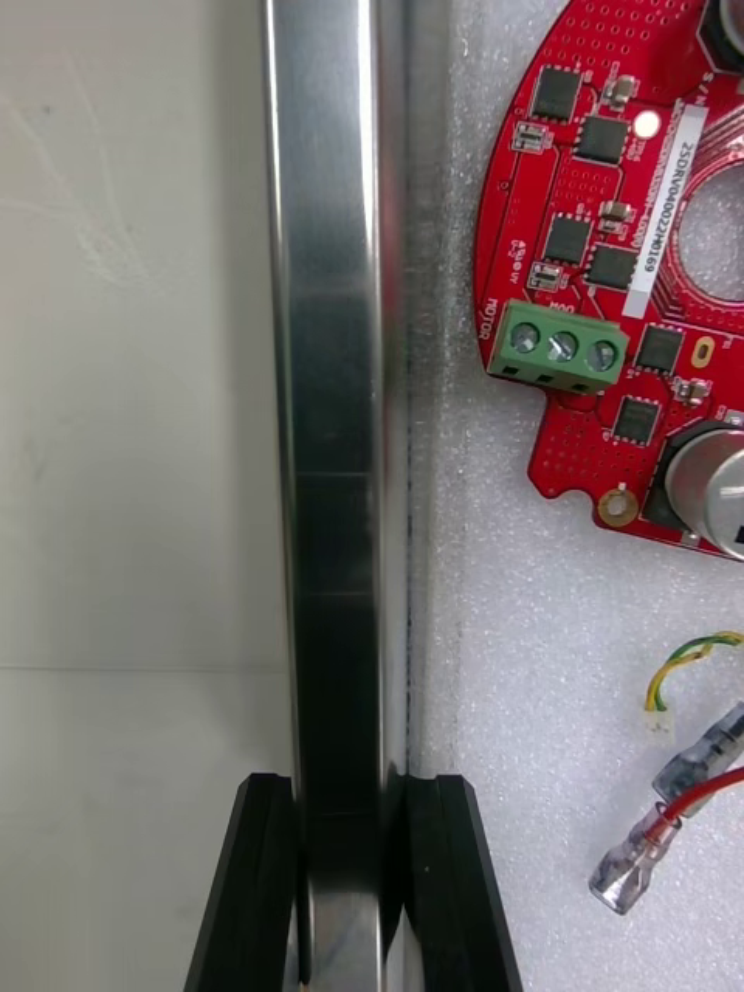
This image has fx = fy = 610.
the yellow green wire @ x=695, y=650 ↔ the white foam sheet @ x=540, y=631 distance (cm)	3
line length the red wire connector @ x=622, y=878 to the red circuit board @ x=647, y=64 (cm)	13
